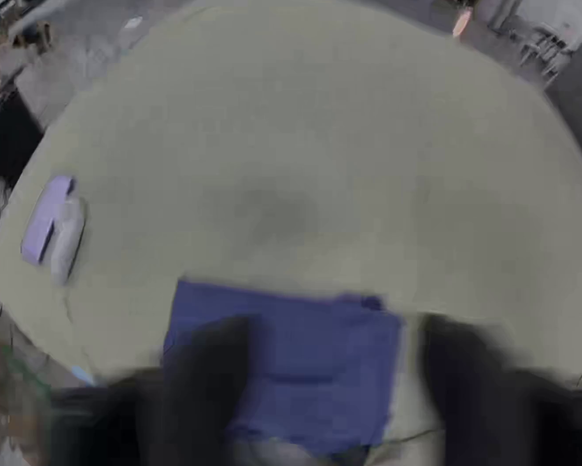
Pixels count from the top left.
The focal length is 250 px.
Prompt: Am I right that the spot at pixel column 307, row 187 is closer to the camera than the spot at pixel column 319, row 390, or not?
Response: No

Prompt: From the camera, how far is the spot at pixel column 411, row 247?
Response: 369 millimetres

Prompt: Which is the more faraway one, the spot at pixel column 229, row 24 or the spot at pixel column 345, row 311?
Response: The spot at pixel column 229, row 24

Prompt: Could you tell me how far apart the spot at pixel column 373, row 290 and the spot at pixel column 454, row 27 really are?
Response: 4739 millimetres

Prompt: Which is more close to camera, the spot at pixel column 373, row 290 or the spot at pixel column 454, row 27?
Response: The spot at pixel column 373, row 290

